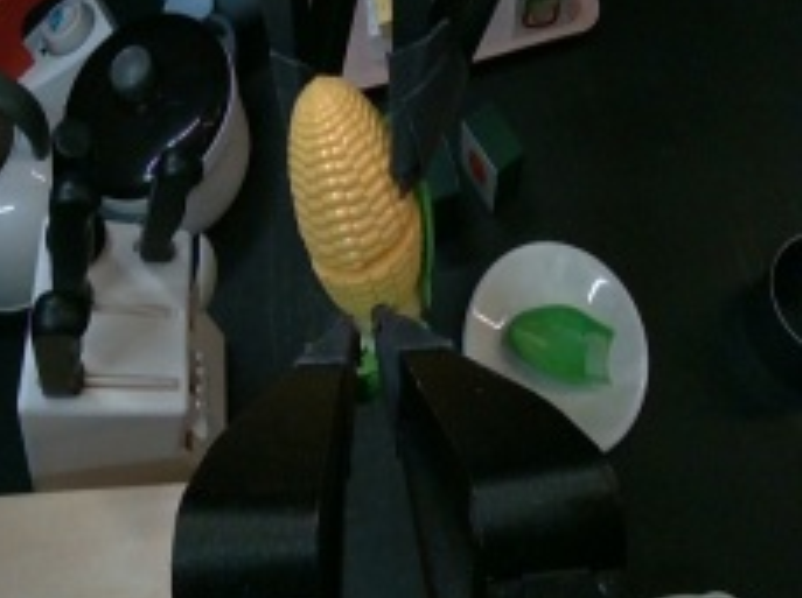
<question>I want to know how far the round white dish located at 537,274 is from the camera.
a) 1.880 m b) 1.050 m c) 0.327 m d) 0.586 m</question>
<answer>c)</answer>
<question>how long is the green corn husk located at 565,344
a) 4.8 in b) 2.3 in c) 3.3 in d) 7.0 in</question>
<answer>b)</answer>
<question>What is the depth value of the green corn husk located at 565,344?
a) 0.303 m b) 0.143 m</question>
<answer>a)</answer>
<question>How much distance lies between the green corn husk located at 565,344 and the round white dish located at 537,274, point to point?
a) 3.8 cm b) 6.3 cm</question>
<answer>a)</answer>
